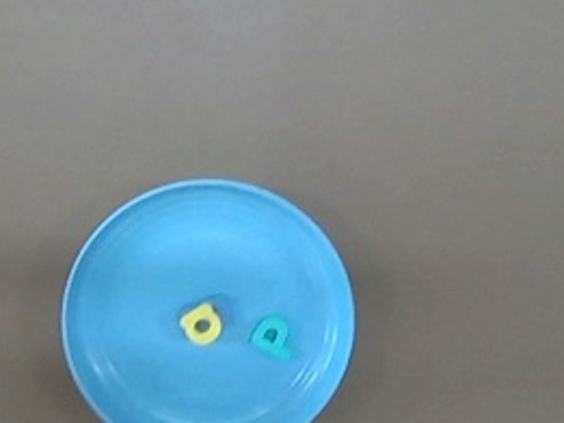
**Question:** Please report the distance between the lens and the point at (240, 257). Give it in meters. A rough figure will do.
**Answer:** 0.58 meters.

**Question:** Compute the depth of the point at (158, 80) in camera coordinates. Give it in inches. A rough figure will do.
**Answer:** 22 inches.

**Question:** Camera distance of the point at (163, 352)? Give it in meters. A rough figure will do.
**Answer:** 0.58 meters.

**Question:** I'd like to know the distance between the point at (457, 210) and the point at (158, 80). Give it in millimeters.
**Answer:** 225 millimeters.

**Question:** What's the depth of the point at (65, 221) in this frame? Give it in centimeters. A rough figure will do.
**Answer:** 57 centimeters.

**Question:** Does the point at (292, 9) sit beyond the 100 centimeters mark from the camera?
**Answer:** Nope.

